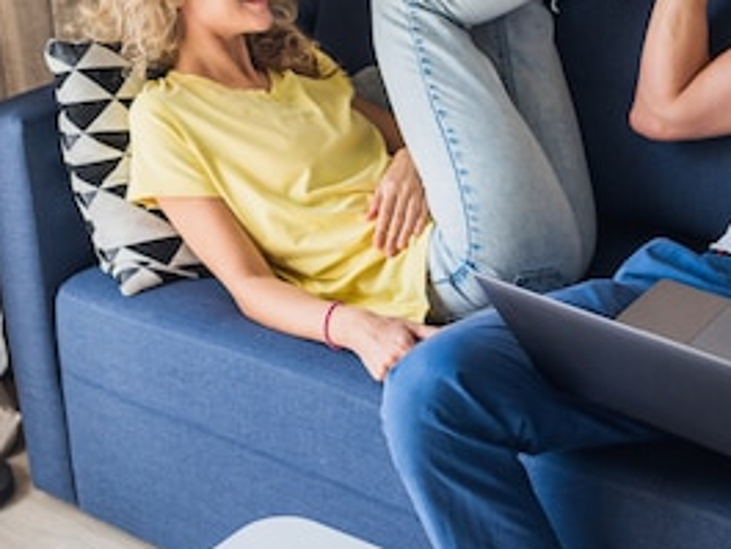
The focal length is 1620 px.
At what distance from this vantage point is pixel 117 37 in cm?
238

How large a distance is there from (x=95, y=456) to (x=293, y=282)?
45 cm

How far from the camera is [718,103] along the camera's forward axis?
88.0 inches

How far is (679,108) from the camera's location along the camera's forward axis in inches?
89.0

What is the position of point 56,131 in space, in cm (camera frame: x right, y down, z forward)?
(-45, -21, 238)

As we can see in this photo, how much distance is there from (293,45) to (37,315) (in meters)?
0.56

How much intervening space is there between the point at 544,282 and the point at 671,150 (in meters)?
0.30

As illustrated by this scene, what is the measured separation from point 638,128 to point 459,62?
11.6 inches

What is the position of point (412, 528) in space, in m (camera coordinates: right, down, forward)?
(0.06, 0.33, 2.13)

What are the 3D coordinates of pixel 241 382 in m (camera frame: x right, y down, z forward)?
(-0.17, 0.15, 2.23)

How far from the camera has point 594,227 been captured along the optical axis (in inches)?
93.2

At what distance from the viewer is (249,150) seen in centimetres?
228

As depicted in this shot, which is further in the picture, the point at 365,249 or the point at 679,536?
the point at 365,249

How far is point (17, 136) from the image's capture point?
7.66ft

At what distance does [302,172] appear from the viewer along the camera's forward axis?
2303mm

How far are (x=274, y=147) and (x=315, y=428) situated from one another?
41 cm

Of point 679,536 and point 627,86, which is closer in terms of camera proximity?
point 679,536

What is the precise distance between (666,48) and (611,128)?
224 millimetres

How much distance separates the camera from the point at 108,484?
2508 mm

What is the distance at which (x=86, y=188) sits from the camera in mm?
2358
